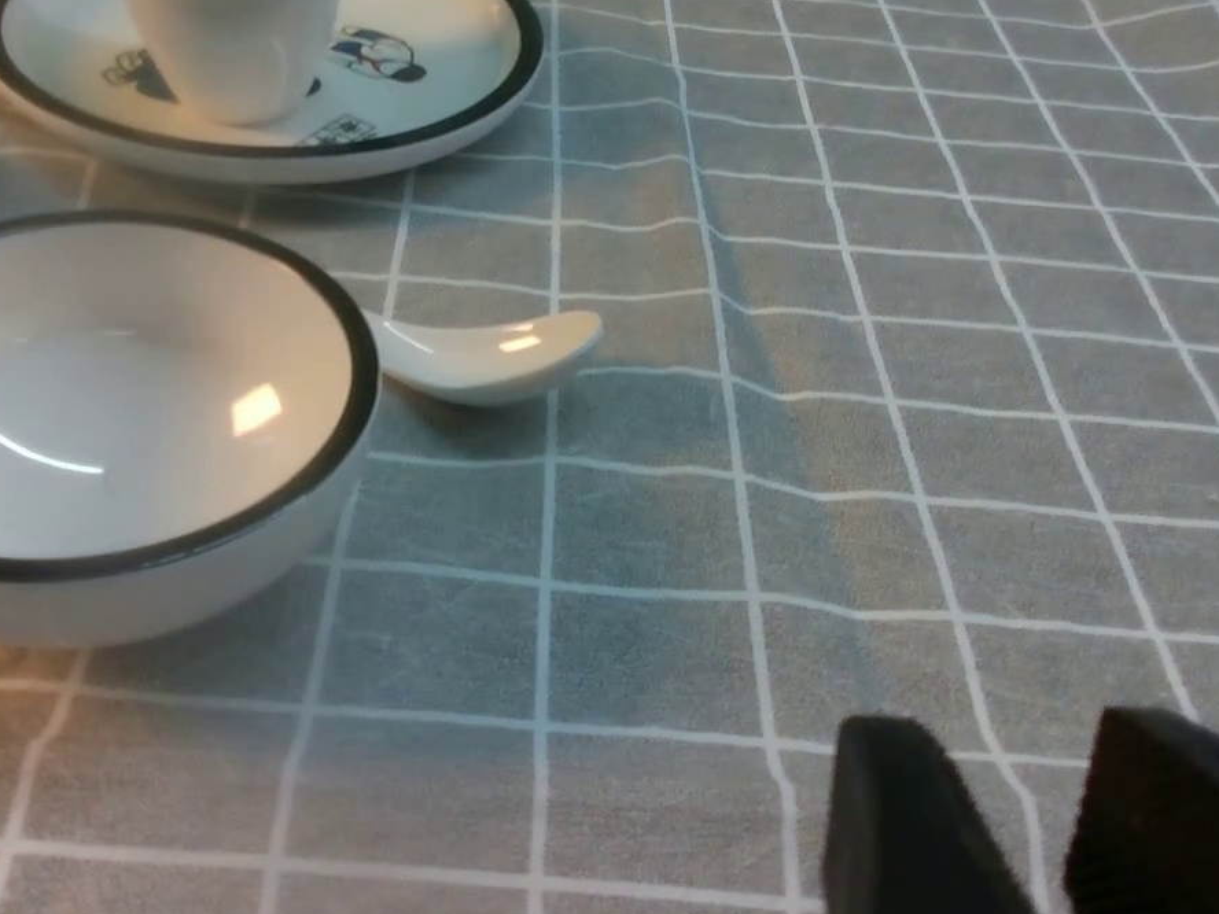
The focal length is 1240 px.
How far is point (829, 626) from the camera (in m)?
0.288
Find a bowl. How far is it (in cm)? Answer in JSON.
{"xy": [72, 412], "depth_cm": 27.8}
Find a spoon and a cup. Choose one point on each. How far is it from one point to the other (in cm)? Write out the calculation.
Spoon: at (481, 367), depth: about 31.5 cm
Cup: at (236, 21), depth: about 37.7 cm
Difference in the image plane: about 13.5 cm
Depth difference = 37.7 - 31.5 = 6.2 cm
Distance = sqrt(difference in the image plane^2 + depth difference^2) = sqrt(13.5^2 + 6.2^2) = 14.9 cm
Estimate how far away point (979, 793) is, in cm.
26.0
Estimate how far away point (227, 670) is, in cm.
26.2
